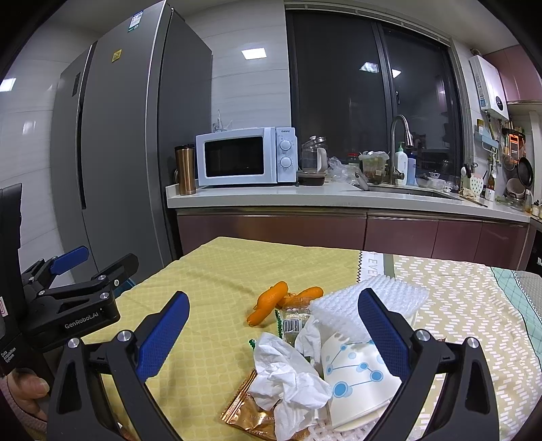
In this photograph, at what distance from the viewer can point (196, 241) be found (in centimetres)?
78.6

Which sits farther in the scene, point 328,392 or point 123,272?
point 123,272

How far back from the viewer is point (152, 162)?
0.634 m

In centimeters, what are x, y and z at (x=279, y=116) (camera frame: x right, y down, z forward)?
(4.4, -69.0, 108.0)

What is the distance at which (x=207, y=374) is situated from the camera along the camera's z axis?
0.173 metres

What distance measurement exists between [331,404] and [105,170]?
96.4cm

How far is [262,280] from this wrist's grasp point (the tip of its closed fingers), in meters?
0.223

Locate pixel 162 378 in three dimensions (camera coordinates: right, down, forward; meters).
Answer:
(-0.116, 0.152, 0.158)

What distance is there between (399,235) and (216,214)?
68.8 cm

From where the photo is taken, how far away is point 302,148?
1.105 m

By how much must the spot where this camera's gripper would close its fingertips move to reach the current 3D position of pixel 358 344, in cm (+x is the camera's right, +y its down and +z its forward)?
(6.5, 4.8, 0.5)

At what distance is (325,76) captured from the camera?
1.041 metres

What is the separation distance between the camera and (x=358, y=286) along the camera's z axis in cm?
19.1

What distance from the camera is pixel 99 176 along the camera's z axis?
0.630 metres

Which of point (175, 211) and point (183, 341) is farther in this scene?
point (175, 211)

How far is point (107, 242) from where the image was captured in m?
0.730

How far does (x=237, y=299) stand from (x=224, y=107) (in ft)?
3.918

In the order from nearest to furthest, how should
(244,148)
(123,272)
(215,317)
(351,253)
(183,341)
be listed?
(123,272)
(183,341)
(215,317)
(351,253)
(244,148)

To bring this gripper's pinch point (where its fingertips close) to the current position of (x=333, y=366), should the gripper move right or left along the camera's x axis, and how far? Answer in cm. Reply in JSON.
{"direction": "right", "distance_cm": 4.5}

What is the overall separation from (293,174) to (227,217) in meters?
0.346

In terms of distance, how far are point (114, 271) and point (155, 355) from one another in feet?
0.331

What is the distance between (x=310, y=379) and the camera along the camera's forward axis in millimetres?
124

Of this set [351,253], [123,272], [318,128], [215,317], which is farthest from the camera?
[318,128]

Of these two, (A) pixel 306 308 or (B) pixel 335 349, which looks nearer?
(B) pixel 335 349

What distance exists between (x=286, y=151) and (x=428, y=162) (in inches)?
46.72

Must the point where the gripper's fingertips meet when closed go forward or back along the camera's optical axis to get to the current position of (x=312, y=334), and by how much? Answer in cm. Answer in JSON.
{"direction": "forward", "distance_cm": 5.0}

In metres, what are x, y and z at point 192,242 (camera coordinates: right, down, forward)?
(-0.319, 0.029, 0.789)
